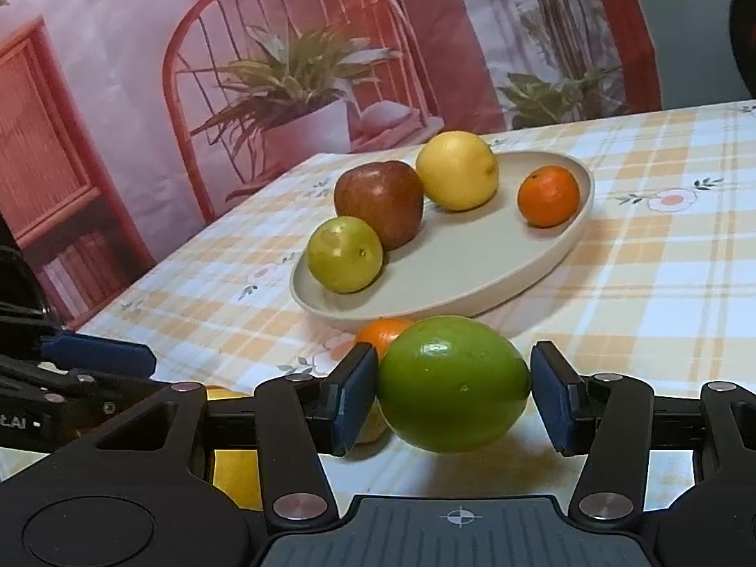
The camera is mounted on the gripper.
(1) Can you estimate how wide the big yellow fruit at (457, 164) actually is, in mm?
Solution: My estimate is 54 millimeters.
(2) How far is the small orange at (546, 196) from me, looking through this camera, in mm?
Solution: 301 millimeters from the camera.
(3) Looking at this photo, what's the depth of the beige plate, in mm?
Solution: Estimated at 311 millimeters.
